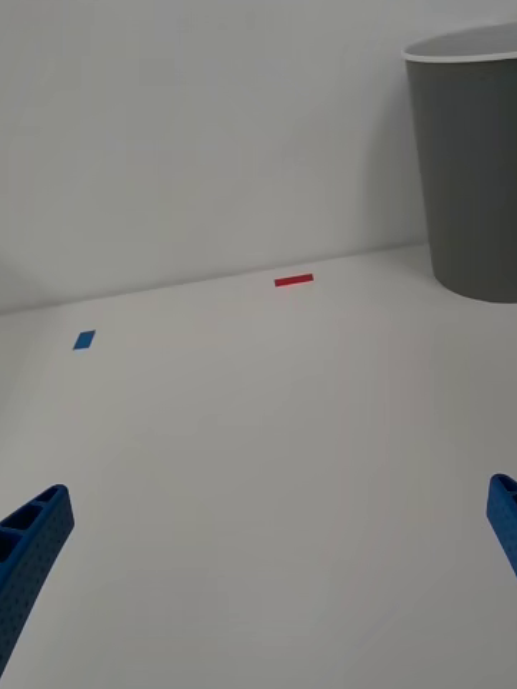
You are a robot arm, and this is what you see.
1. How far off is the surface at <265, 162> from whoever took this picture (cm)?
62.3 cm
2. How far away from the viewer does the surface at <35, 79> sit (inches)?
22.6 in
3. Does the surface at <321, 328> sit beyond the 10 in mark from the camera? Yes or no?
Yes
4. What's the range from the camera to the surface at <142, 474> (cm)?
42.2 cm
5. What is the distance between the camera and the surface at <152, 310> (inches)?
25.8 in
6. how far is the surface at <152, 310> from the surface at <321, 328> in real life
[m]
0.210 m
